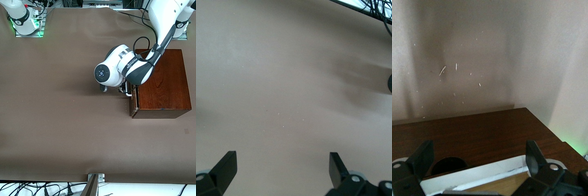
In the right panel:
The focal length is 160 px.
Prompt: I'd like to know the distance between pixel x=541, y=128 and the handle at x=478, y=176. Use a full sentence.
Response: Going straight from pixel x=541, y=128 to the handle at x=478, y=176 covers 0.147 m.

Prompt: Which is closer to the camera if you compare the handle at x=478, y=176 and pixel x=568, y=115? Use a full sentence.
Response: Of the handle at x=478, y=176 and pixel x=568, y=115, the camera is closer to the handle at x=478, y=176.

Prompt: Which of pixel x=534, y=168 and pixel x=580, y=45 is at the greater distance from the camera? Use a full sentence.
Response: Checking pixel x=534, y=168 against pixel x=580, y=45, the farther from the camera turns out to be pixel x=580, y=45.

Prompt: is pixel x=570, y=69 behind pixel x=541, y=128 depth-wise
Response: Yes.

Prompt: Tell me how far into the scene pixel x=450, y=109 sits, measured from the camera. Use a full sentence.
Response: From the lens, pixel x=450, y=109 is about 0.262 m away.

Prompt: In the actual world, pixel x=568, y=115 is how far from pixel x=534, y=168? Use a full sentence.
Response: The distance separating pixel x=568, y=115 and pixel x=534, y=168 is roughly 0.320 m.

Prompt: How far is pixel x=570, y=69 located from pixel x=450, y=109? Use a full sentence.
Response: The 3D distance between pixel x=570, y=69 and pixel x=450, y=109 comes to 0.248 m.

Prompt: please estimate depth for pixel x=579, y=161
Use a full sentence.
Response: From the lens, pixel x=579, y=161 is about 0.200 m away.

